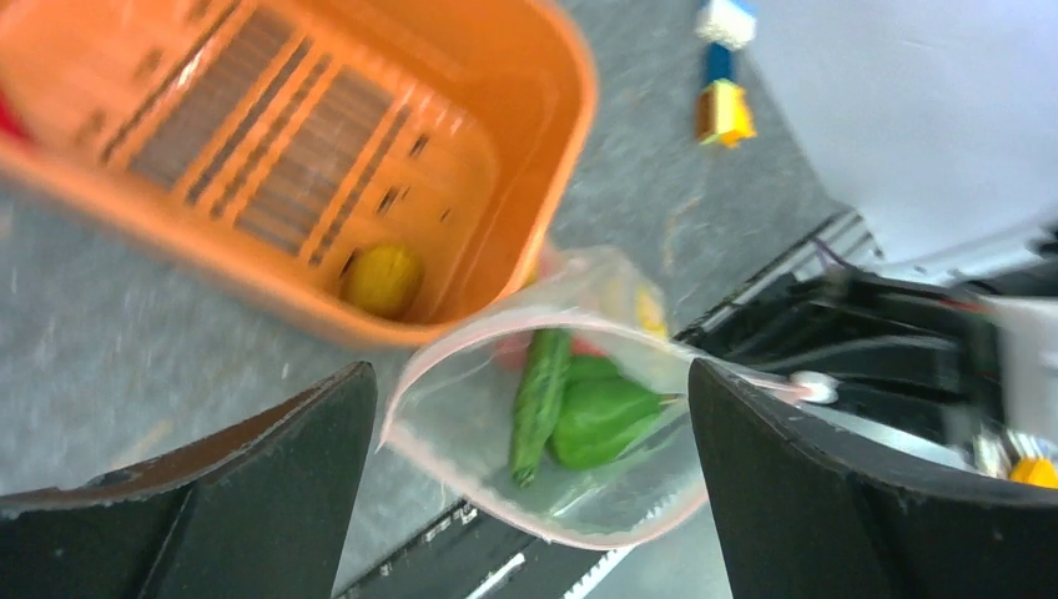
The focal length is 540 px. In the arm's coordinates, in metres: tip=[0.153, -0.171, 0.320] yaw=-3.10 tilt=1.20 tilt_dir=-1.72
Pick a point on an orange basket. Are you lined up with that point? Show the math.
Orange basket: at (277, 134)
Spot straight below the gripper: (420, 403)
Error right in the image ≈ -0.086 m
Error up in the image ≈ 0.220 m
Image right, in the arm's axes = (cos(yaw), sin(yaw)) = (cos(-3.10), sin(-3.10)) = (-0.999, -0.042)
Image up, in the arm's axes = (-sin(yaw), cos(yaw)) = (0.042, -0.999)
Move = error right · image right + error up · image up = -0.086 · (-0.999, -0.042) + 0.220 · (0.042, -0.999) = (0.095, -0.216) m
New position = tip + move = (0.153, -0.171) + (0.095, -0.216) = (0.248, -0.387) m
Length of the move = √(0.095² + (-0.216)²) = 0.236 m
Lined up (within 0.02 m)? 0.236 ≥ 0.02, so no
